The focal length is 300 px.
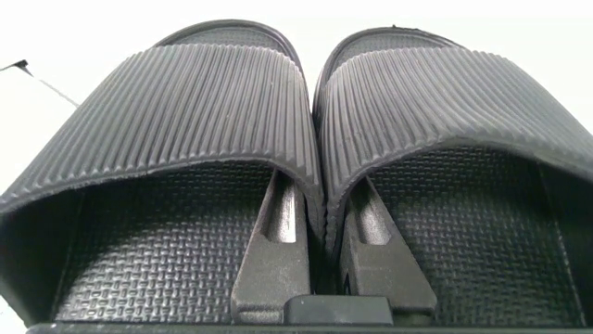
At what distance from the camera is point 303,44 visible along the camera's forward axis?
0.527 metres

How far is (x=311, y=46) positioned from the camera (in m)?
0.522

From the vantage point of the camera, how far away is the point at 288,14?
20.86 inches
